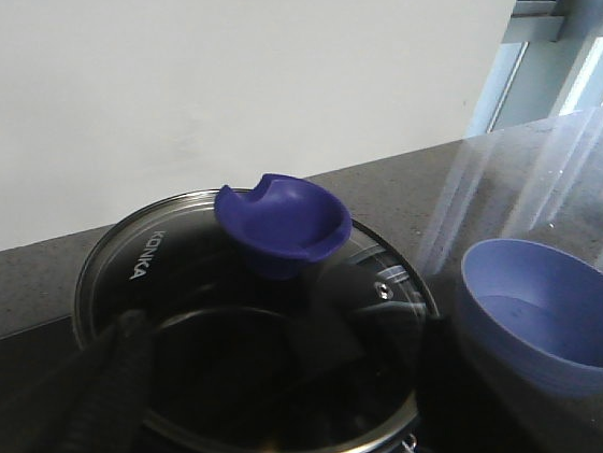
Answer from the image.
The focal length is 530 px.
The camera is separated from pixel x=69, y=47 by 38.7 centimeters.
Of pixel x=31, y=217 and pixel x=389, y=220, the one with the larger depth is pixel x=389, y=220.
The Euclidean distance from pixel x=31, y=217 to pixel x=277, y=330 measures 31.3 centimeters.
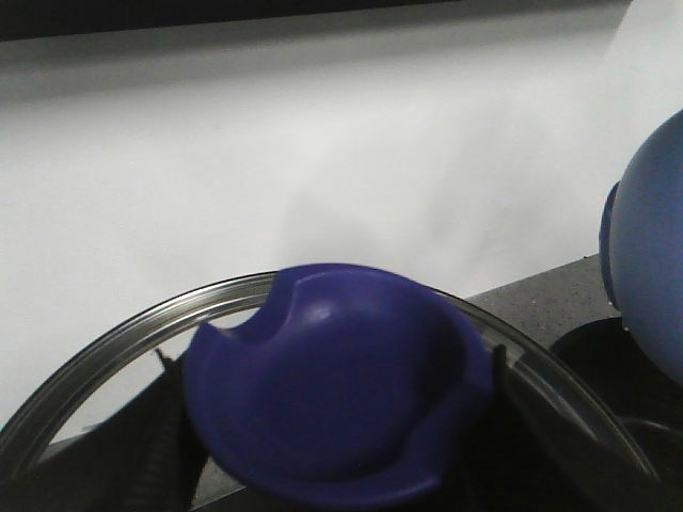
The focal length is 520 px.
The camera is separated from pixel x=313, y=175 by 39.5 centimeters.
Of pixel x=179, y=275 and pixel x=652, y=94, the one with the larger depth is pixel x=652, y=94.
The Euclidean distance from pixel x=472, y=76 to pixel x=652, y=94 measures 22.3 centimeters.
